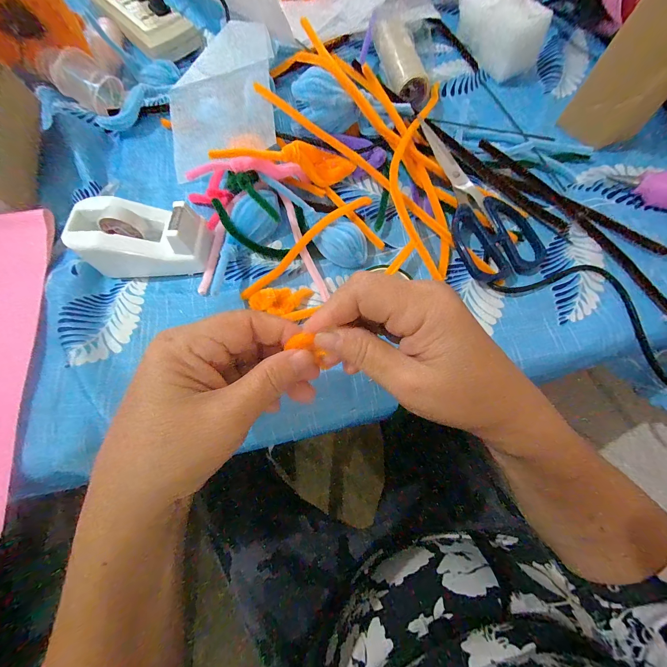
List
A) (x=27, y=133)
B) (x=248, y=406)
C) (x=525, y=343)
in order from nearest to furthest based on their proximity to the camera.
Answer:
(x=248, y=406)
(x=525, y=343)
(x=27, y=133)

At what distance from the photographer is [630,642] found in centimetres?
17.9

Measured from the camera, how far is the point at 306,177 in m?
0.268

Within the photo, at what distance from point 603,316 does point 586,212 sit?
9.7 centimetres

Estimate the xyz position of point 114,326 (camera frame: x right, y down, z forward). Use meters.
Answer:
(-0.184, -0.006, 0.248)

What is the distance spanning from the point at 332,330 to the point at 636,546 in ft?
0.706

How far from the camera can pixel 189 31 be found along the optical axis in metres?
0.361

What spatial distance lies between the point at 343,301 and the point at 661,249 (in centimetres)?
29.8

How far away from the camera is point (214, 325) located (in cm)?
13.9

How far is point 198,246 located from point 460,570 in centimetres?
39.2

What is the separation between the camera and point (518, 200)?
0.908 feet

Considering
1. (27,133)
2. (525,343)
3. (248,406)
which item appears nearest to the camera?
(248,406)

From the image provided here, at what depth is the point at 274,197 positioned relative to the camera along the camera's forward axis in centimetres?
27.3

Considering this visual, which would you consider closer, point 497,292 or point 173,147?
point 497,292

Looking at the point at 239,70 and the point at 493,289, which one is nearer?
the point at 493,289

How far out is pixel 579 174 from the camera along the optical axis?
11.39 inches

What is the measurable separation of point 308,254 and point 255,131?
147 millimetres

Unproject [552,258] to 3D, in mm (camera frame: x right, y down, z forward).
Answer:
(192, -66, 259)

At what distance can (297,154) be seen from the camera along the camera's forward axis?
257 millimetres

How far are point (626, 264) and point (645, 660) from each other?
0.269m

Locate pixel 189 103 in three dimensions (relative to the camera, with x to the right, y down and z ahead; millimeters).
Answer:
(-158, -253, 323)

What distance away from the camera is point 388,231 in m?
0.274
